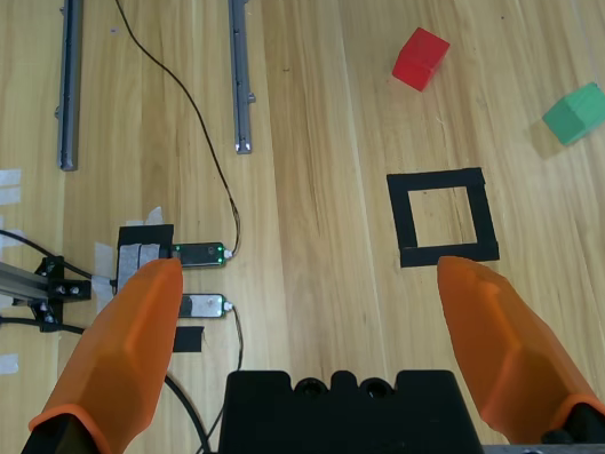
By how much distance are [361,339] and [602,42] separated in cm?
45.0

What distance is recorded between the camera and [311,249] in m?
0.458

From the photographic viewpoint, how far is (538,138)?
50.0cm

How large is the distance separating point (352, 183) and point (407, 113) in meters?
0.105

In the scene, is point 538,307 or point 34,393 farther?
point 538,307

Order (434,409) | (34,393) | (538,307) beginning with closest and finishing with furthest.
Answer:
1. (434,409)
2. (34,393)
3. (538,307)

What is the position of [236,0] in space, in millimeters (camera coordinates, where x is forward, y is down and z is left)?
(528, -262, 77)

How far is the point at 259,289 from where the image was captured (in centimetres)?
44.5

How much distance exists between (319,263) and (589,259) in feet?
0.911

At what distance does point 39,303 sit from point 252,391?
41.9cm

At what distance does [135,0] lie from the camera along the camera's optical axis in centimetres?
54.2

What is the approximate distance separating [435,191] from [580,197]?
155mm

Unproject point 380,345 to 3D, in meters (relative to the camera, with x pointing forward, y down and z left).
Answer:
(0.431, 0.115, -0.075)

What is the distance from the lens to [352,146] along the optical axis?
19.38 inches

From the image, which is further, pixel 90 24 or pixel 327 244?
pixel 90 24

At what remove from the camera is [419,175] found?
48.4 cm

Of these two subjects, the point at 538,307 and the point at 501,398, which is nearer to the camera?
the point at 501,398

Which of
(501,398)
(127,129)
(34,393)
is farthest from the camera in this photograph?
(127,129)

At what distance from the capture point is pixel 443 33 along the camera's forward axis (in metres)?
0.538

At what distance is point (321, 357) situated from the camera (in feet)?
1.401

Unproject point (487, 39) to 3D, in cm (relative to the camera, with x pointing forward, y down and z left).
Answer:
(53.7, -21.9, -21.7)

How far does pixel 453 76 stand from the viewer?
0.521m

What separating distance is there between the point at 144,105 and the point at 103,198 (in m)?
0.115
